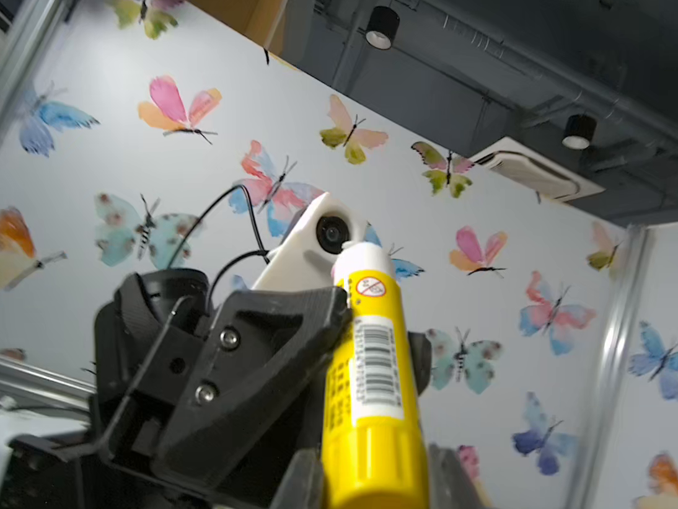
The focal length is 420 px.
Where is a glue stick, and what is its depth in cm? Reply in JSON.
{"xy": [371, 446], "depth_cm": 8.5}
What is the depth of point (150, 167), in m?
0.624
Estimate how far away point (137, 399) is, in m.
0.147
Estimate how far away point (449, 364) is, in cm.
72.9
